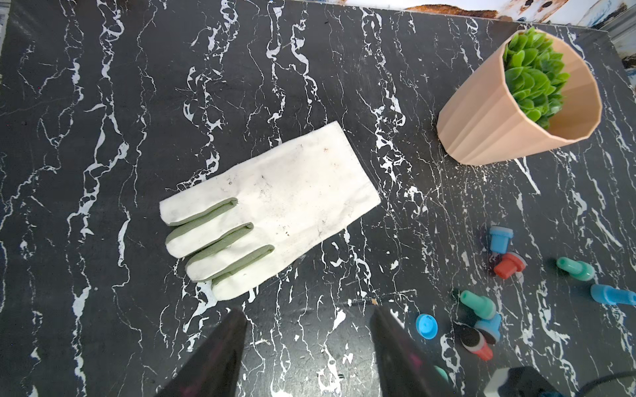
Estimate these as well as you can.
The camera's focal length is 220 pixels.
Query: A hand reaching in from which edge of the photo is less likely to knock the plant pot @ (487, 133), left or right?
Result: left
Query: Would a left-to-right scan of this photo reach the blue cap @ (425, 323) before the white glove?
Result: no
Query: Rotate this picture by 180°. Which side is the blue cap @ (425, 323) on relative to the white glove, left or right?
Result: left
Query: Scanning the photo from top to bottom, which of the white glove or the blue cap @ (425, 323) would you reach last?
Result: the blue cap
